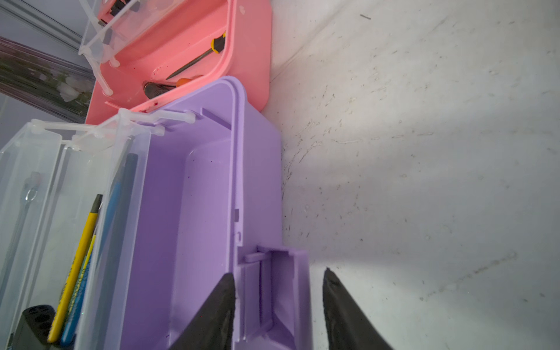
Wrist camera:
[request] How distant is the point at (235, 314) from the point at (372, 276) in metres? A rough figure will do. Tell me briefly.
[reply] Somewhere around 0.10 metres.
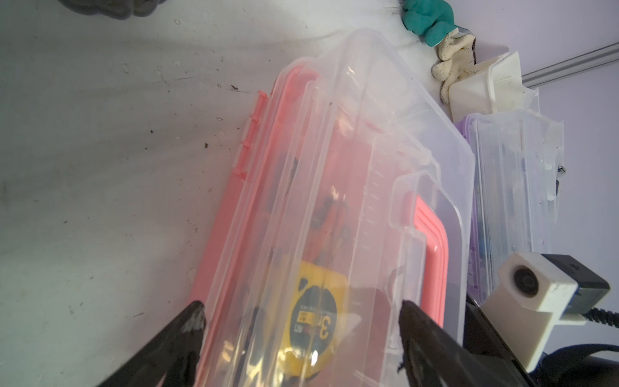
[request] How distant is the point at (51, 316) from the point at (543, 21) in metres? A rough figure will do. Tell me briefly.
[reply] Somewhere around 0.83 metres.
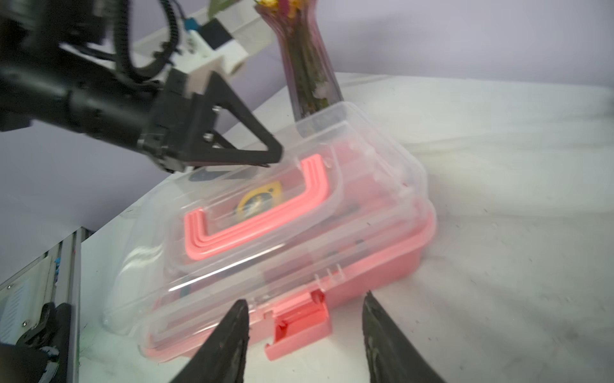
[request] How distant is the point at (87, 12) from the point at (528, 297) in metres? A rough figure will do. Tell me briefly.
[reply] Somewhere around 0.41 metres.
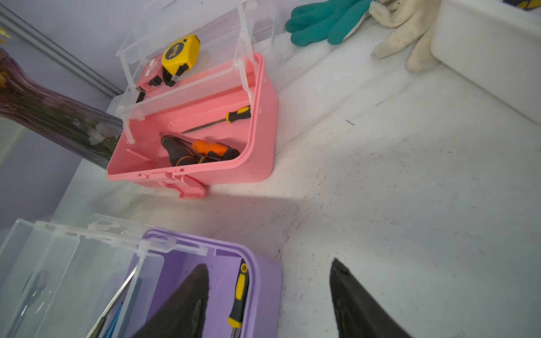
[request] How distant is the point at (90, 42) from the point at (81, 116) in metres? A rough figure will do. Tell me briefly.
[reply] Somewhere around 0.30 metres.
